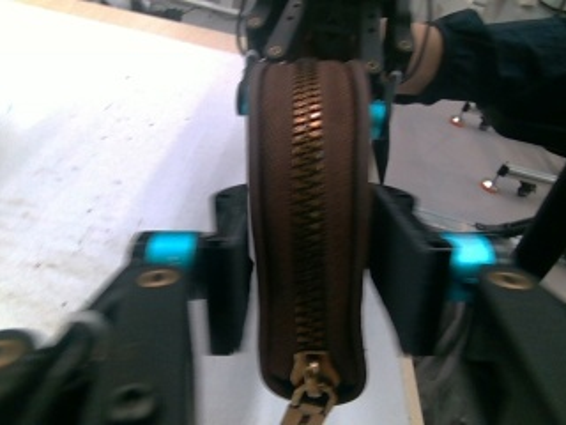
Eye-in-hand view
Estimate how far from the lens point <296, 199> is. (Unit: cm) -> 8.7 cm.
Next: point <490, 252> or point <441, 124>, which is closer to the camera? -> Point <490, 252>.
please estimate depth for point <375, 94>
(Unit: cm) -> 18.8 cm.
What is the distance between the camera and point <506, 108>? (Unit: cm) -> 33.1 cm.
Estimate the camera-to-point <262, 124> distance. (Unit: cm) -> 8.8 cm.
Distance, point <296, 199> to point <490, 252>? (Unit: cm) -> 4.3 cm.
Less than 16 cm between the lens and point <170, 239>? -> Yes.
